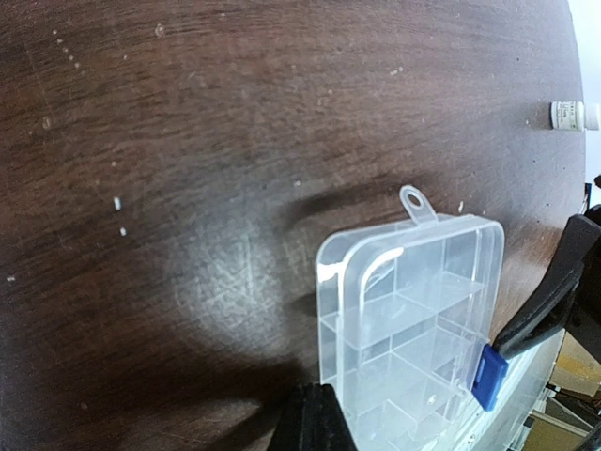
Measured in 3D, the distance from the surface at column 552, row 349 to the surface at column 384, row 27 is 73.1 centimeters.
From the lens, the surface at column 192, row 184 is about 6.5 centimeters away.
The camera is separated from the surface at column 295, row 147 by 7.8 centimeters.
Taking depth into account, the surface at column 295, row 147 and the surface at column 192, row 184 are 2.8 centimeters apart.
The camera's distance to the surface at column 298, row 327 comes out to 8.9 centimeters.
Relative to the camera, the surface at column 567, row 347 sits at a depth of 62.9 centimeters.
The camera's distance to the surface at column 384, row 27 comes out to 8.9 centimeters.
